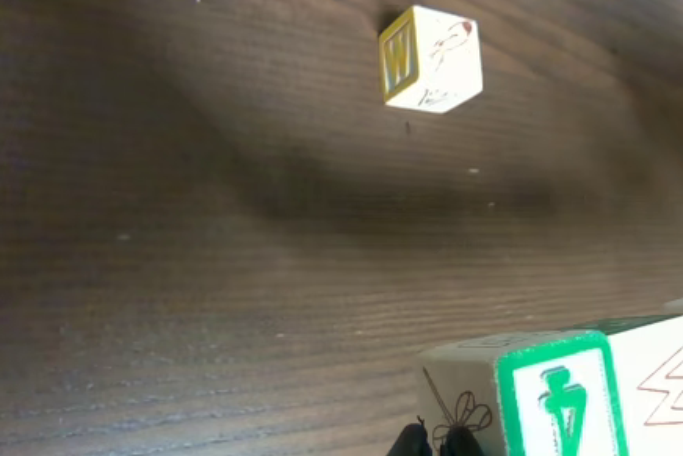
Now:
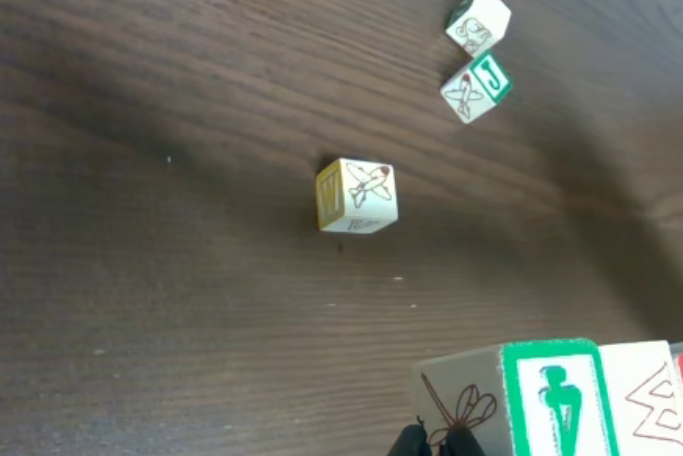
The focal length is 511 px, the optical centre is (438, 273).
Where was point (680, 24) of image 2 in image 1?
out of view
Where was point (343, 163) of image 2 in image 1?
[417, 13]
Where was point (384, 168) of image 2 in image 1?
[466, 24]
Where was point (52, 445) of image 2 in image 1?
[73, 348]
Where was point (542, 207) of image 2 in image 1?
[634, 98]
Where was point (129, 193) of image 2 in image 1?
[150, 38]
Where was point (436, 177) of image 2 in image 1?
[517, 51]
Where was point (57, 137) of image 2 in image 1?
out of view
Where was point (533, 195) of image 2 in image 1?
[625, 82]
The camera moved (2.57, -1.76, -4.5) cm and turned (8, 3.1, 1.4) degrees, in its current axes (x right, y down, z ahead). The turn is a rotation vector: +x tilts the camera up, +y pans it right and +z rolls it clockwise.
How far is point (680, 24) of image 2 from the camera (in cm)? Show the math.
In image 1: out of view, so can't triangulate
Depth ≈ 63.8 cm
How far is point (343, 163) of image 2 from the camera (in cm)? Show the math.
In image 1: (417, 13)
Lens distortion: small
Corrected for the turn = (417, 13) rotated by (-8, -3.1, -1.4) degrees = (386, 97)
Parallax in y = 97 - 163 = -66 px
Pixels from centre = 97 - 273 = -176 px
Depth = (focal length * move down - pixels from centre * move ahead) / parallax = (511 * (-1.76) - (-176) * (-4.5)) / (-66) = (-899.36 - 792) / (-66) = -1691.36 / (-66) = 25.6 cm
